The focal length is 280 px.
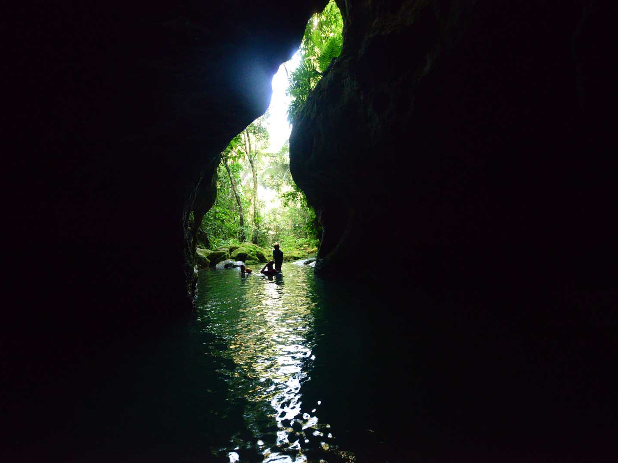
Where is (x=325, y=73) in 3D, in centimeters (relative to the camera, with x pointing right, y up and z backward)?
(57, 546, -957)

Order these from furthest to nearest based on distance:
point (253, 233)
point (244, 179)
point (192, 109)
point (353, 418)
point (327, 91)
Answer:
point (244, 179), point (253, 233), point (327, 91), point (192, 109), point (353, 418)

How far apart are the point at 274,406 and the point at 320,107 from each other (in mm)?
9232

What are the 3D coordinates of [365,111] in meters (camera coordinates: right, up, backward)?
(1.67, 3.53, -8.11)

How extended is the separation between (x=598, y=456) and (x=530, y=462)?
20.0 inches

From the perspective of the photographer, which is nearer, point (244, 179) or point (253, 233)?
point (253, 233)

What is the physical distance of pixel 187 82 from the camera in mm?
4484

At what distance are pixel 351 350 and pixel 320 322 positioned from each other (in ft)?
4.57

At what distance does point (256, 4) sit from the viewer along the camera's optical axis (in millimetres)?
4573

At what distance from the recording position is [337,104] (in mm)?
8960

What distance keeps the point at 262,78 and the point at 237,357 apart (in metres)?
5.03

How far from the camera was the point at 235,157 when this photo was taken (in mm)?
12693

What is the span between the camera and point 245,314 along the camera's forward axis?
6104mm

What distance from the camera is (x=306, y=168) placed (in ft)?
38.2

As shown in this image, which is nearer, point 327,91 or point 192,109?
point 192,109

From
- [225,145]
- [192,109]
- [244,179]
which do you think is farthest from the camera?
[244,179]

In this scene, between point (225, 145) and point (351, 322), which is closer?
point (351, 322)

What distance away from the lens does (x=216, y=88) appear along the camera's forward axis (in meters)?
4.84

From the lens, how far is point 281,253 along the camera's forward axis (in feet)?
46.1

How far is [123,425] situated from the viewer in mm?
2502

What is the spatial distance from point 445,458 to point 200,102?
5636 millimetres

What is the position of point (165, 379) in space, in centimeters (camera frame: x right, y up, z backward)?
(-166, -173, -328)

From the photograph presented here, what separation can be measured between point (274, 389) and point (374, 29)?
27.5ft
